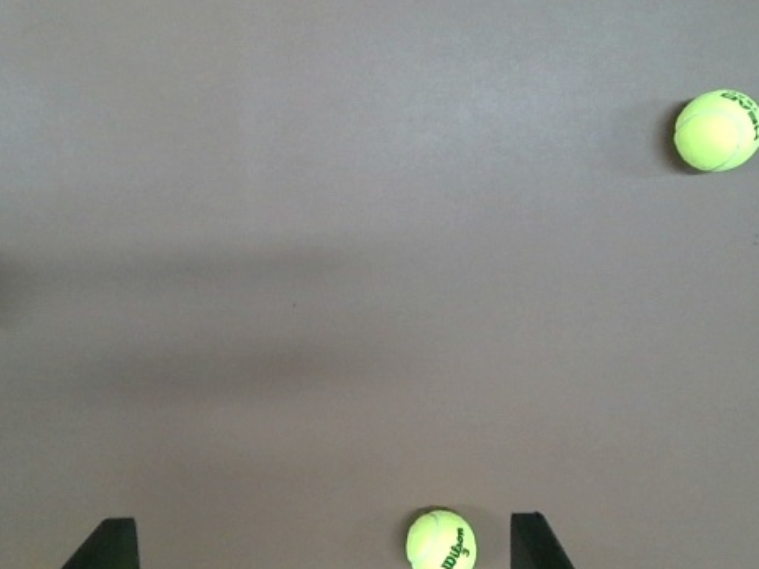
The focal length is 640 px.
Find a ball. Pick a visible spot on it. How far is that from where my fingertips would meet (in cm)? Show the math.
Where the fingertips would meet: pixel (325, 524), depth ≈ 16.4 cm
Ball: pixel (720, 128), depth ≈ 50.8 cm
Forward = object depth − fingertip depth = 50.8 − 16.4 = 34.4 cm
Right of the fingertips ≈ 29.7 cm
Down from the fingertips ≈ -19.4 cm
Total distance = √(forward² + right² + down²) = √(34.4² + 29.7² + (-19.4)²) = 49.4 cm
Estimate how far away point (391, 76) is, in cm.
56.1
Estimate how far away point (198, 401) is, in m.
0.63
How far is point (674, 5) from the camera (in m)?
0.54
